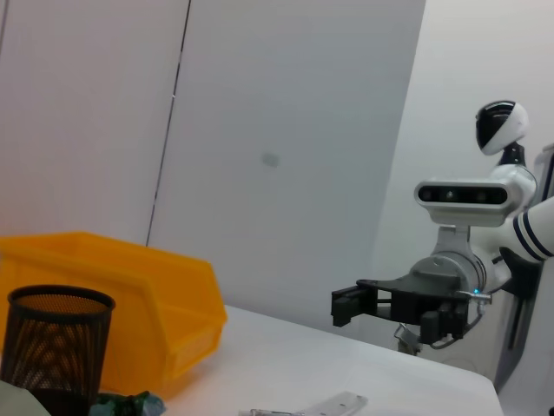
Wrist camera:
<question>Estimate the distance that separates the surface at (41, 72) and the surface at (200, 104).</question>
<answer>I get 33.8 cm.</answer>
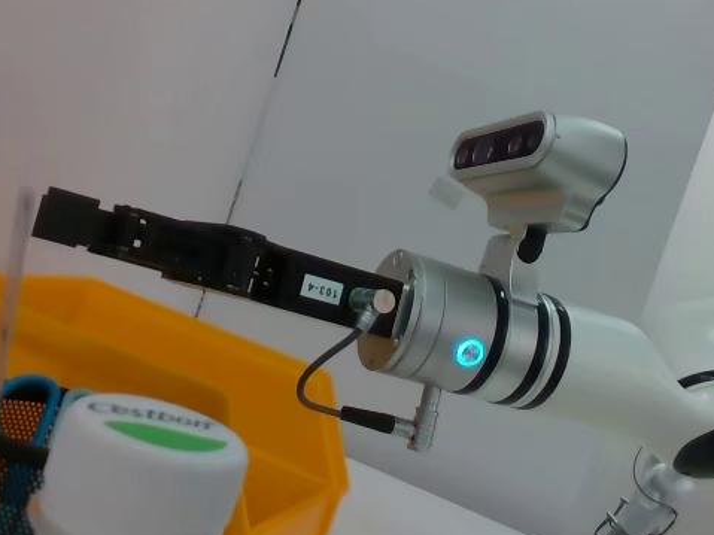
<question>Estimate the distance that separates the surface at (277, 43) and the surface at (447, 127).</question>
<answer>I get 18.6 cm.</answer>
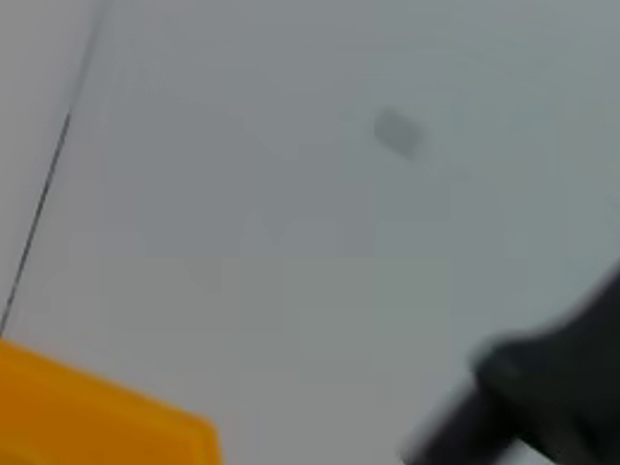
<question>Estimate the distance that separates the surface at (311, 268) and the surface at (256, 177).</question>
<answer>I get 6.4 cm.</answer>
